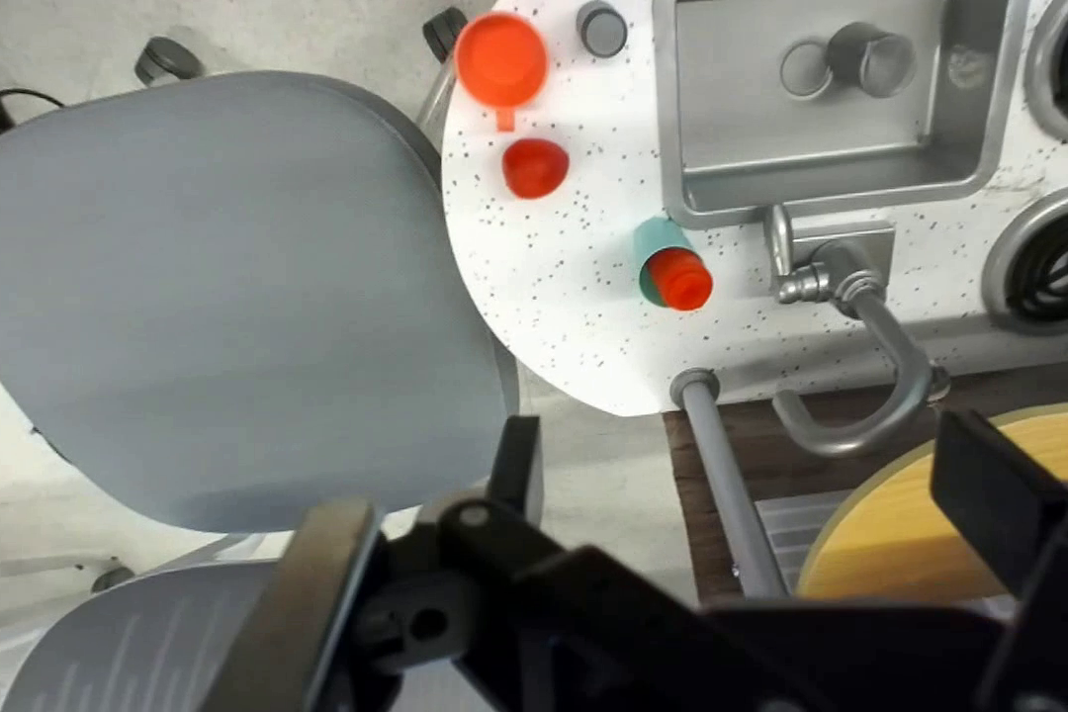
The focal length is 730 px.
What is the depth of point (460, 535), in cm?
10.8
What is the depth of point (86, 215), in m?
0.60
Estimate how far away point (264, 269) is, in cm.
63.5
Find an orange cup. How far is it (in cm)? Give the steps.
Pixel: (501, 50)
Edges: (470, 93), (540, 35)
Span in pixels = sqrt((540 - 470)^2 + (93 - 35)^2) = 91 px
Actual span ≈ 5.5 cm
Distance from the camera = focal length * actual span / span in pixels = 730 * 5.5 / 91 = 44.1 cm
